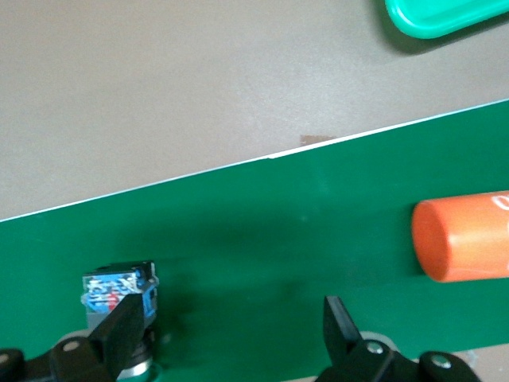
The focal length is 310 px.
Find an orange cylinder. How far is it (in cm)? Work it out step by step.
Position in the image: (460, 232)
Endpoints: (459, 197), (465, 279)
Size in the image = sqrt((465 - 459)^2 + (279 - 197)^2) = 82 px
True size ≈ 4.5 cm
Depth = focal length * true size / size in the image = 310 * 4.5 / 82 = 17.0 cm
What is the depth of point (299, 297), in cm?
19.8
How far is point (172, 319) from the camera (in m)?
0.205
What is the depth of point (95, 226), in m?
0.204
